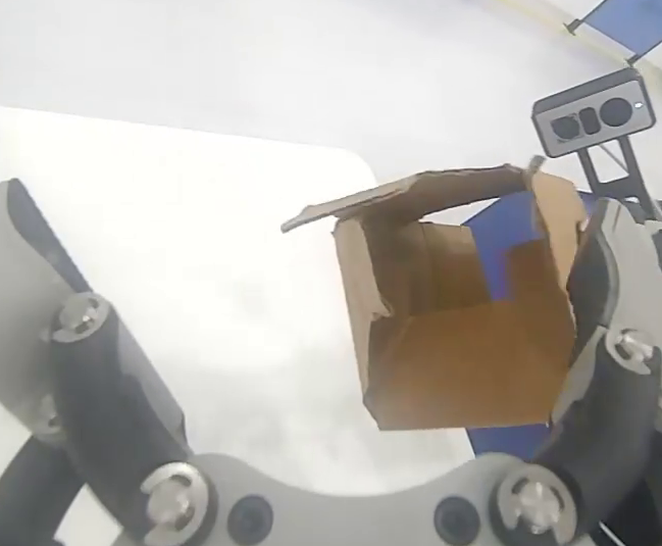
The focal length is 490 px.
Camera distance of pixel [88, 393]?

3.1 in

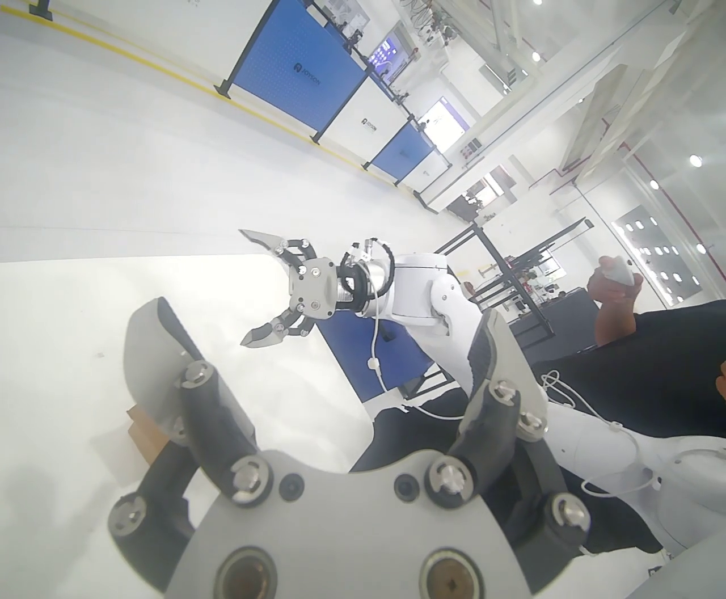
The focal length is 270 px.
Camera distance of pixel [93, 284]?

17.3 in

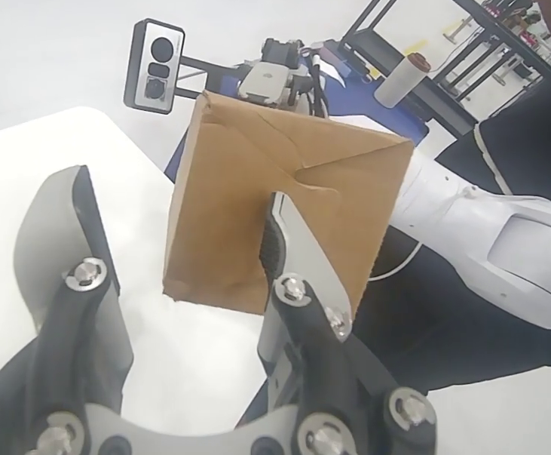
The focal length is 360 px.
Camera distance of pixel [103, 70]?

69.0 in

